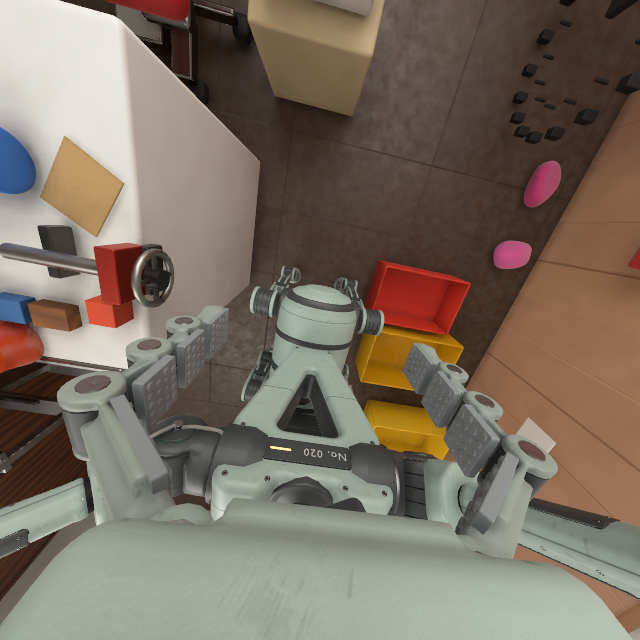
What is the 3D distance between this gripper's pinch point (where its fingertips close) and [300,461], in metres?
0.309

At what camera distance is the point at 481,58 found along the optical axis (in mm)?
976

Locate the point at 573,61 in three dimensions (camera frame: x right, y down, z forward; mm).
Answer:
(1069, -1090, 980)

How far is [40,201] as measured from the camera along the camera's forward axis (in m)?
0.413

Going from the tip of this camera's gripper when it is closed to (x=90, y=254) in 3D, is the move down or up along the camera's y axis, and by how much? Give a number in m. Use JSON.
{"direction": "up", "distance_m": 0.140}

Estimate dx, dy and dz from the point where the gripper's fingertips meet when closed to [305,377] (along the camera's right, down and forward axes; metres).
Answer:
(-0.038, 0.136, 0.455)

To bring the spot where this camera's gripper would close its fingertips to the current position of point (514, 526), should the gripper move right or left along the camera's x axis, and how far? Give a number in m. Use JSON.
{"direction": "right", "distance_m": 0.052}

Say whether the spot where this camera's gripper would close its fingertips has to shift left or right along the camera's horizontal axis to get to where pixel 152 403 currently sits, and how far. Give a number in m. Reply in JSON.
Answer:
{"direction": "left", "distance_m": 0.058}

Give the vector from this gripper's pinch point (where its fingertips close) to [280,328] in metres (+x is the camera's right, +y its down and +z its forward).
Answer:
(-0.125, 0.013, 0.585)

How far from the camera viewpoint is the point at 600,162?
1.085m

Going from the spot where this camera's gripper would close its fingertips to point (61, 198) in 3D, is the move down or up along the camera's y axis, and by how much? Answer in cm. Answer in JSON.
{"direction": "up", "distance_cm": 22.7}

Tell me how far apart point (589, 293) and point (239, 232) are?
1565mm

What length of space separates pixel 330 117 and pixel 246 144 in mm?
404

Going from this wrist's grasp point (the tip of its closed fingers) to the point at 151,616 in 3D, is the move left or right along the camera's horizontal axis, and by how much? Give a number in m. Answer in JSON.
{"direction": "left", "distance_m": 0.019}

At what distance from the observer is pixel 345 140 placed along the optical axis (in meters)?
1.084

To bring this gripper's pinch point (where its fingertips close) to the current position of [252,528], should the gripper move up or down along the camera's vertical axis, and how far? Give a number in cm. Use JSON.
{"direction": "down", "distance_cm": 2.0}

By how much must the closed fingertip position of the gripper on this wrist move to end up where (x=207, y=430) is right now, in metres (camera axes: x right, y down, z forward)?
(-0.183, 0.166, 0.229)

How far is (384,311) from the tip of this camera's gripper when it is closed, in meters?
1.317

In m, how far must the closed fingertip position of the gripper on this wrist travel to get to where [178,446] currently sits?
0.340

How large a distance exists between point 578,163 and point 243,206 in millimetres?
1603
